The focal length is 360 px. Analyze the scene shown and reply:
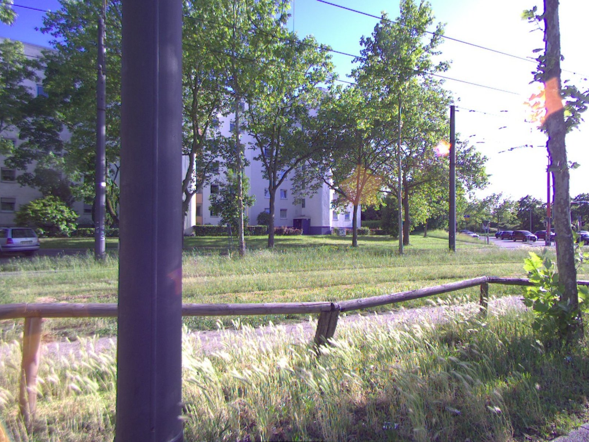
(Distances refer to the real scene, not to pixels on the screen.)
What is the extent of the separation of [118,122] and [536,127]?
4863mm

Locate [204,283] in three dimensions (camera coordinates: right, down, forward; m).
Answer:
(-2.04, 1.35, 8.18)

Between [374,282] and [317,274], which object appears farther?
[317,274]

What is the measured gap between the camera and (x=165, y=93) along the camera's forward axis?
1.89 m

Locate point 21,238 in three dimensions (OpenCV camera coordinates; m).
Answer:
(-13.40, 0.82, 17.75)

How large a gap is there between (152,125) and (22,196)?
139ft

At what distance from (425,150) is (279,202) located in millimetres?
26282

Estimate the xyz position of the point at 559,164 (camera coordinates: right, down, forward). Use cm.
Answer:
(312, -63, 427)

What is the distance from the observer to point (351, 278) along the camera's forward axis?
9.50 metres

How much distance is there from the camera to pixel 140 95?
71.5 inches

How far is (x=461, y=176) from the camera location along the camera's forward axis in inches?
1411

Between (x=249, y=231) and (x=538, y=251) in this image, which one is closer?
(x=538, y=251)

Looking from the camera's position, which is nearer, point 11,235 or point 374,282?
point 374,282

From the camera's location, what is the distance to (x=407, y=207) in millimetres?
42373

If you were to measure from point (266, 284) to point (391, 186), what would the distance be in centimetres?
3041

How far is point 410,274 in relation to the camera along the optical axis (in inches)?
403

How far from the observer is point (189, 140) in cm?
2257

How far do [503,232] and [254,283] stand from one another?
251 ft

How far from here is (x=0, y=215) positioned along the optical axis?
34.5m

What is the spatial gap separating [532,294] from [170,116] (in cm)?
479

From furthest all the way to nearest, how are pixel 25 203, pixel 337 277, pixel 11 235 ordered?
pixel 25 203 > pixel 11 235 > pixel 337 277

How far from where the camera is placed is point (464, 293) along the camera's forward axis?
7.66 m

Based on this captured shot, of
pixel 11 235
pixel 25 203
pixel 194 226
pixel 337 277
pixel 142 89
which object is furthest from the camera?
pixel 194 226
